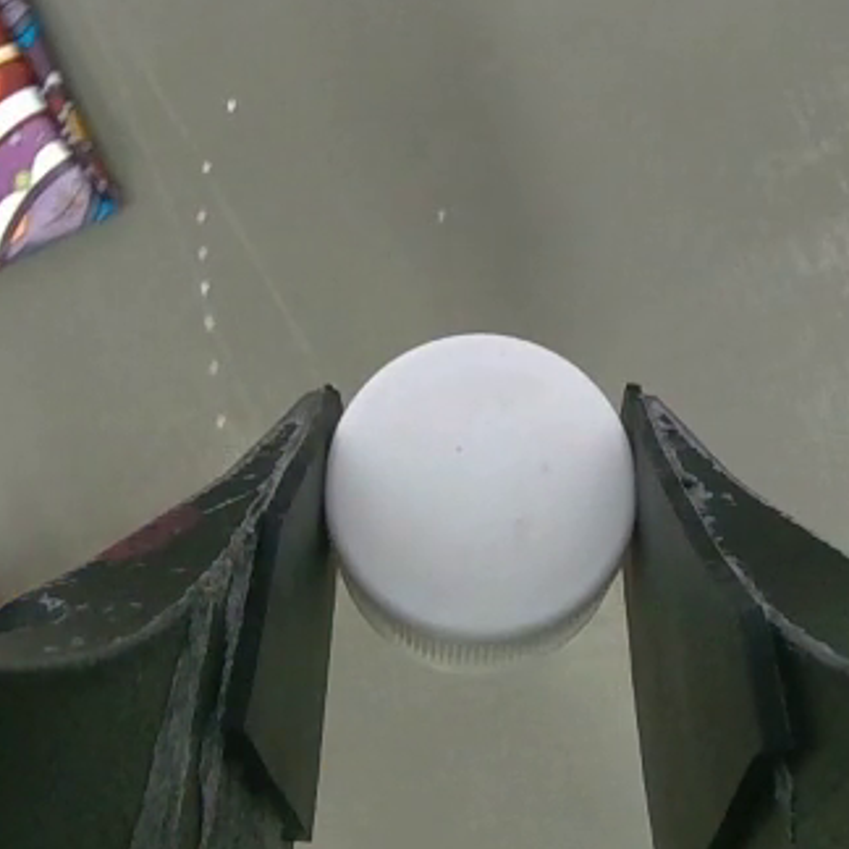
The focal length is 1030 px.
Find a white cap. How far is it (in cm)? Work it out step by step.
Pixel: (478, 491)
Edges: (479, 334), (479, 661)
Size in the image = 661 - 334 = 327 px
Physical size ≈ 4.1 cm
Depth = focal length * physical size / size in the image = 1030 * 4.1 / 327 = 12.9 cm
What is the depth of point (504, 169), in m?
0.23
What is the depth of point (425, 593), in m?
0.12
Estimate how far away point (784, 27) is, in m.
0.22
